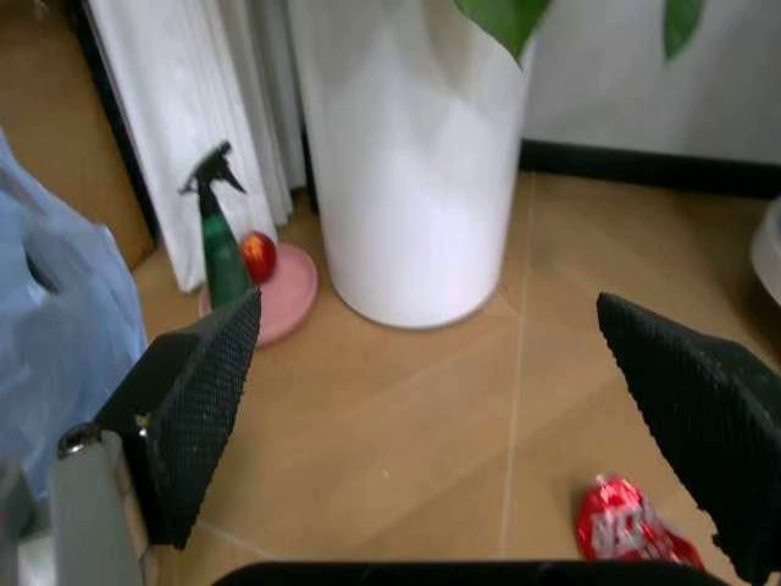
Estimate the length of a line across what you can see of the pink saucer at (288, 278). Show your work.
Real size ≈ 17.0 cm
Endpoints: (285, 334), (291, 245)
Apparent size = √((291 - 285)² + (334 - 245)²) = 89 px
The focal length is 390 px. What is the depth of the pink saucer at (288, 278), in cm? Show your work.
Distance from the camera = focal length · real size / apparent size = 390 · 17.0 / 89 = 74.5 cm
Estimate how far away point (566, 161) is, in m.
0.958
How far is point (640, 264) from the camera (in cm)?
75.3
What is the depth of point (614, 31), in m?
0.821
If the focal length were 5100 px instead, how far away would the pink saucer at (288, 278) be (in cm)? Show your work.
Distance from the camera = focal length · real size / apparent size = 5100 · 17.0 / 89 = 974.2 cm
